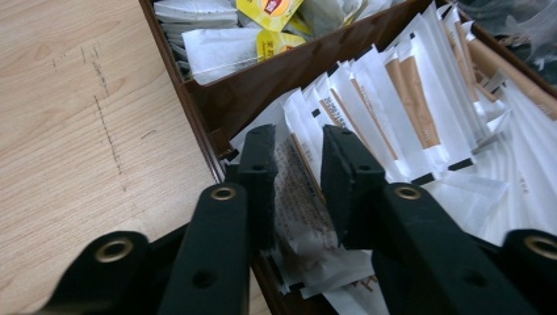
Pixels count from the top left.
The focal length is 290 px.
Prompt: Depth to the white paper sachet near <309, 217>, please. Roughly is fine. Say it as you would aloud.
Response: eleven centimetres

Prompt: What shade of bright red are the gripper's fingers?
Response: They are black, not red.

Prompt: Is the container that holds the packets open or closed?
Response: It is open.

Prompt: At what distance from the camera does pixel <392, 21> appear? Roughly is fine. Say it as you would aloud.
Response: thirteen centimetres

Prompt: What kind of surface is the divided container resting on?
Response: The container is resting on a light, wood-grained surface.

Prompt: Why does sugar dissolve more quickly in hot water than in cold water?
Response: The faster-moving molecules in hot water separate and disperse the sugar molecules more rapidly.

